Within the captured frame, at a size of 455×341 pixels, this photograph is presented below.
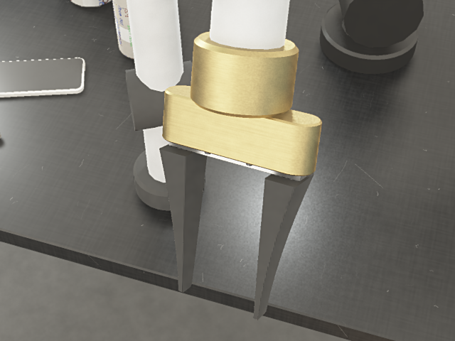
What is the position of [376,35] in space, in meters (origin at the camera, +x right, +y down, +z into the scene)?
(0.205, -0.187, 1.044)

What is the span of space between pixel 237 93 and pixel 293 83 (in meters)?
0.045

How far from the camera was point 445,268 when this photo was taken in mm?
874

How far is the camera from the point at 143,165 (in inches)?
36.56

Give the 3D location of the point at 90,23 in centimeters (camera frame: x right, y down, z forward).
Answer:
(-21.0, -22.6, 116.2)

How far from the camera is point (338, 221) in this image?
91.7 cm

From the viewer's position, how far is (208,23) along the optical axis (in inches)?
45.73

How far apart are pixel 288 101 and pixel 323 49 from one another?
618 millimetres

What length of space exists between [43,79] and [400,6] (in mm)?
501

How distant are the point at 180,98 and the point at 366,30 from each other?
0.562 meters

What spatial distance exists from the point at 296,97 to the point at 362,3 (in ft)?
0.508

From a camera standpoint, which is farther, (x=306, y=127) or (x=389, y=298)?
(x=389, y=298)

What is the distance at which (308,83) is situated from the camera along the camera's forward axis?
107.5 cm

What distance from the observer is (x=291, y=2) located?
1.196m

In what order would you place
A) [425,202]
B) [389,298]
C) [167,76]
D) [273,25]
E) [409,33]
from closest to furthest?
[273,25] → [167,76] → [389,298] → [425,202] → [409,33]

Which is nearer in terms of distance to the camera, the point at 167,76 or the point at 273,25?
the point at 273,25

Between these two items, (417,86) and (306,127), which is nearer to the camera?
(306,127)

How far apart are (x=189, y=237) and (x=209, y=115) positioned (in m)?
0.108

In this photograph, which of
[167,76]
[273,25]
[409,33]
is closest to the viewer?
[273,25]

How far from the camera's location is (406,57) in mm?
1083

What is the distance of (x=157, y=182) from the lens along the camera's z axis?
91.1 centimetres

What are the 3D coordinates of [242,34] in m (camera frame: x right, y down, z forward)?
(0.010, -0.088, 0.493)

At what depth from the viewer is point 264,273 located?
1.813 ft
